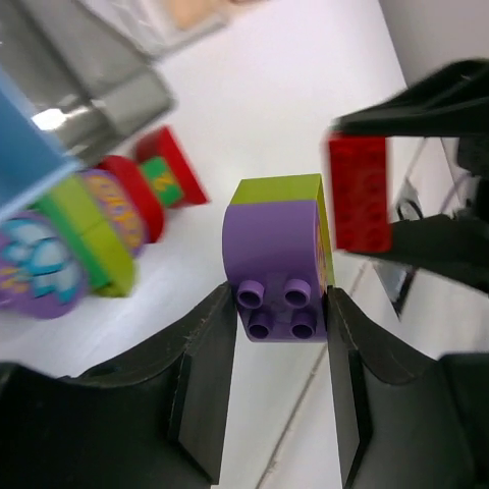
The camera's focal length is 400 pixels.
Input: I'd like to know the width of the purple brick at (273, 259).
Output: Roughly 3.2cm
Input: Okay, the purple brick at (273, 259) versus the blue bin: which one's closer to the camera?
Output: The purple brick
